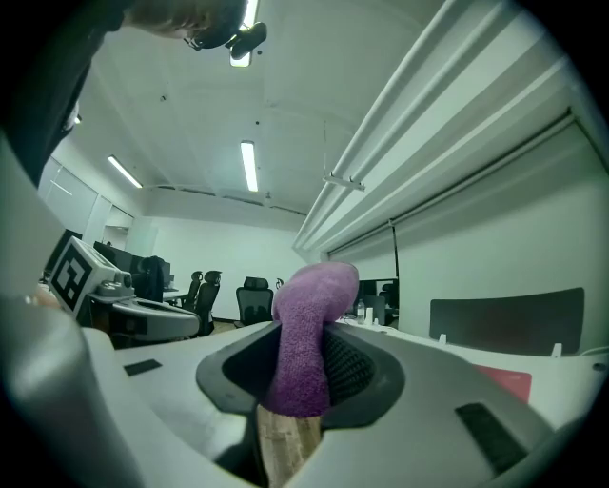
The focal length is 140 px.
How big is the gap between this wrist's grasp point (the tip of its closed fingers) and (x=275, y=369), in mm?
43

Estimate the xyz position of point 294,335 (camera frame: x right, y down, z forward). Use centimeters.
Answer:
(-0.7, 5.9, 9.0)

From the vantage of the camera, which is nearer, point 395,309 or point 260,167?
point 395,309

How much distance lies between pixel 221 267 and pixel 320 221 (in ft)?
8.25

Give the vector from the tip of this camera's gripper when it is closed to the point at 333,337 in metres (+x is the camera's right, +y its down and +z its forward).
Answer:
(0.026, 0.004, -0.023)

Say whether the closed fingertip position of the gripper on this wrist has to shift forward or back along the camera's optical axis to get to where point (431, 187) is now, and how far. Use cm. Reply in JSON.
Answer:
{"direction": "forward", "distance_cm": 68.8}

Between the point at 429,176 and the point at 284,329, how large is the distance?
1.24 m

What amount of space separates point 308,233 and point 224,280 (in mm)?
2192

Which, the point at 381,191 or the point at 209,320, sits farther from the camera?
the point at 209,320

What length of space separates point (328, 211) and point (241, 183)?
2.48 meters

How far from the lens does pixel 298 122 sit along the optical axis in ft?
5.54

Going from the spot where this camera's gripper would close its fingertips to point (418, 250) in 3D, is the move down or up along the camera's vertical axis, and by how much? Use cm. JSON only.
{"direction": "up", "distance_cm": 4.6}

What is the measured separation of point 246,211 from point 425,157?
369.9cm

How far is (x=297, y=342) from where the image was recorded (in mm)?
88

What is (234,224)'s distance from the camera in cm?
338.9

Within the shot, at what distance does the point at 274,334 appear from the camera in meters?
0.09

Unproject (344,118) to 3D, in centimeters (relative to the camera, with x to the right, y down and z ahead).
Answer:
(55.2, -177.7, 152.3)

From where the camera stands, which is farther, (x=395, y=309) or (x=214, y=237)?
(x=214, y=237)

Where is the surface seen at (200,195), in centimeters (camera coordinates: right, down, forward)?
(-286.6, -147.2, 332.5)

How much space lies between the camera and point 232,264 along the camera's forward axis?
10.315 feet

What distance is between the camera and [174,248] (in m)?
2.84

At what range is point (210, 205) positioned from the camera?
3.34 meters

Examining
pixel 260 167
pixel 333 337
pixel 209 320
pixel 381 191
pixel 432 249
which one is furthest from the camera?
pixel 260 167

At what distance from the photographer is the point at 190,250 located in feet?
9.68

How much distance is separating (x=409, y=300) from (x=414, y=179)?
1.00 meters

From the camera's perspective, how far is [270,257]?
3415 millimetres

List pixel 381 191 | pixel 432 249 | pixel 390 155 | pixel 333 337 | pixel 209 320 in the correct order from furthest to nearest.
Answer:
pixel 209 320, pixel 381 191, pixel 390 155, pixel 432 249, pixel 333 337
